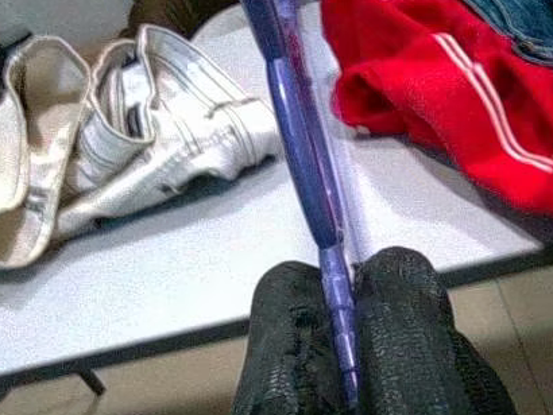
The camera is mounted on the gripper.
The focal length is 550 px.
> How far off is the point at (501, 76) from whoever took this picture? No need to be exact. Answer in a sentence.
Seen from the camera, the point at (501, 76) lies at a depth of 279 mm.
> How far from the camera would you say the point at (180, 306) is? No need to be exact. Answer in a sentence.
By my estimate, the point at (180, 306) is 297 mm from the camera.
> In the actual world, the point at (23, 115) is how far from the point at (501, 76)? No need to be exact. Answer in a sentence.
Going straight from the point at (23, 115) to the point at (501, 76) covers 317 mm.
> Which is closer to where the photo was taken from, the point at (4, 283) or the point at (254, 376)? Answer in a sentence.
Weighing the point at (4, 283) against the point at (254, 376) for camera distance, the nearer is the point at (254, 376).
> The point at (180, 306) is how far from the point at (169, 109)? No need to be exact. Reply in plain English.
Straight-line distance, the point at (169, 109) to the point at (180, 306): 153 mm.
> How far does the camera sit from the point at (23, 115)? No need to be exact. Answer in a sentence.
In this image, the depth of the point at (23, 115) is roughly 401 mm.
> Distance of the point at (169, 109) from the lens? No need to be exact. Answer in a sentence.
Along the camera's viewing axis, the point at (169, 109) is 389 mm out.
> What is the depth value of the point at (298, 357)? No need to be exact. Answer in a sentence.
Looking through the camera, the point at (298, 357) is about 65 mm away.
